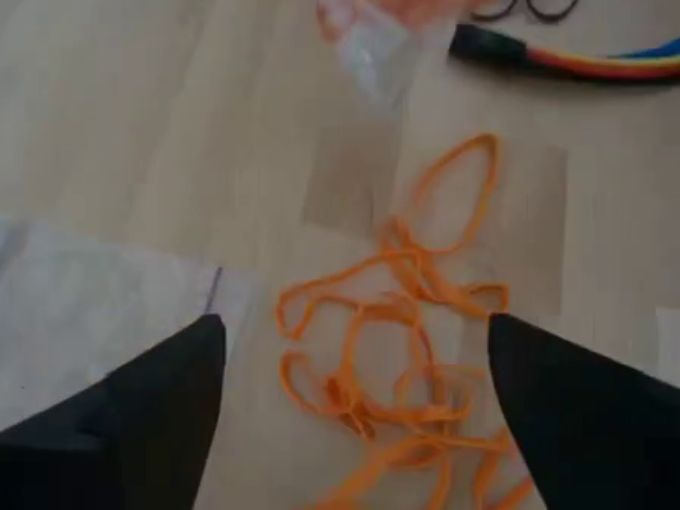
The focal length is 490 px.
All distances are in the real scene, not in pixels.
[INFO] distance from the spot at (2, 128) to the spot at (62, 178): 5cm.
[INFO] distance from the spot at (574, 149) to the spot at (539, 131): 2cm.
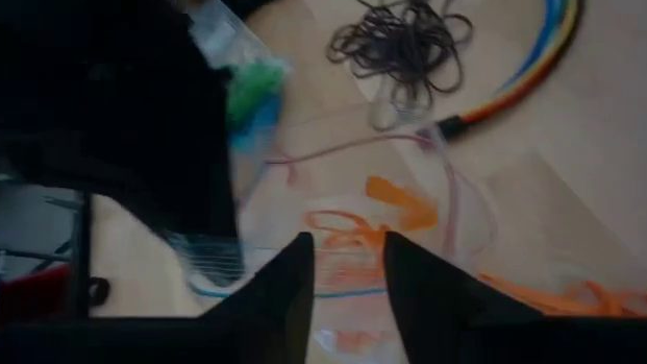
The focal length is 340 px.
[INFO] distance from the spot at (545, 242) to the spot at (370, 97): 20cm.
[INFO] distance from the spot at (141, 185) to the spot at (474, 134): 26cm.
